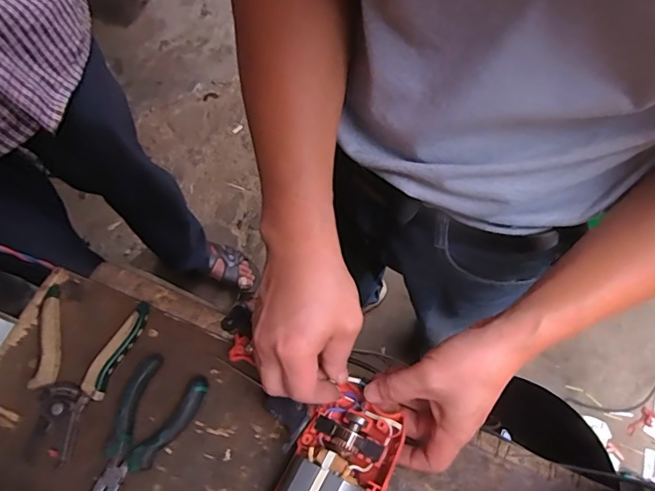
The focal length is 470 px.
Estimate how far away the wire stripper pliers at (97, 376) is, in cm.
42.9
